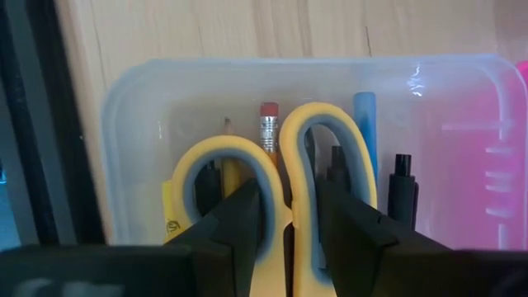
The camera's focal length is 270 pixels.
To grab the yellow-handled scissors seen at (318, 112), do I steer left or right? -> Right
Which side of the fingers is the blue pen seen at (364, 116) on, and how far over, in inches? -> Right by 1.3 in
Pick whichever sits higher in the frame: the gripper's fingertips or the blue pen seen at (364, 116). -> The blue pen seen at (364, 116)
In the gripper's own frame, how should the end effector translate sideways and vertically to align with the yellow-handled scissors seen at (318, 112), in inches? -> Right by 0.4 in; up by 1.3 in
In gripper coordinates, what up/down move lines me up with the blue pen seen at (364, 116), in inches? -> Up by 1.1 in
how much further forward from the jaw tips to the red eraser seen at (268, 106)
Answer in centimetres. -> 1.4 cm
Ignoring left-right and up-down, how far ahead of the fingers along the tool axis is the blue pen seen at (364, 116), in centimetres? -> 1.8 cm
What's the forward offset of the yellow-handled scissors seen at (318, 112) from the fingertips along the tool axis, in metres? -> 0.007 m
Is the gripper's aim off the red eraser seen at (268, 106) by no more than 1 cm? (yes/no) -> No
